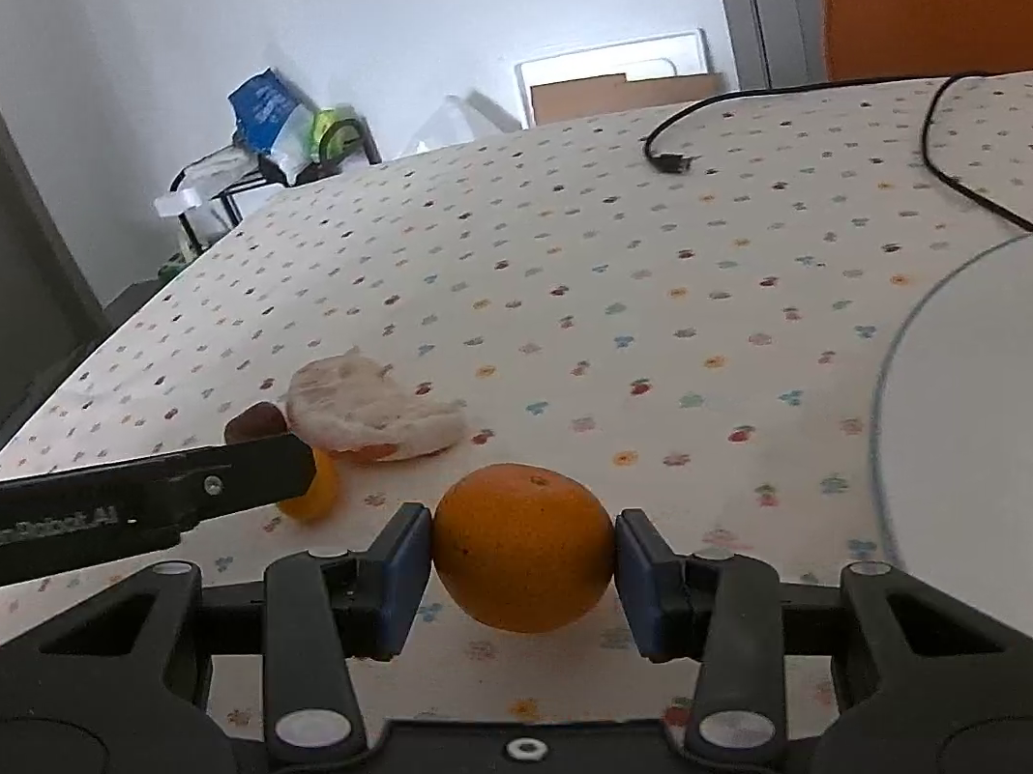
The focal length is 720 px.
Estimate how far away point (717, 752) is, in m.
0.054
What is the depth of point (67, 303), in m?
2.348
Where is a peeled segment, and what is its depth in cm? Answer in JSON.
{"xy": [347, 405], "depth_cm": 25.8}
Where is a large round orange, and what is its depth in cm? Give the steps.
Position in the image: (518, 536)
Edges: (523, 466), (523, 633)
Span in pixels = 633 − 466 = 167 px
Actual span ≈ 3.1 cm
Distance from the camera = focal length × actual span ÷ span in pixels = 720 × 3.1 ÷ 167 = 13.4 cm
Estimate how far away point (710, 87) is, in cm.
153.7
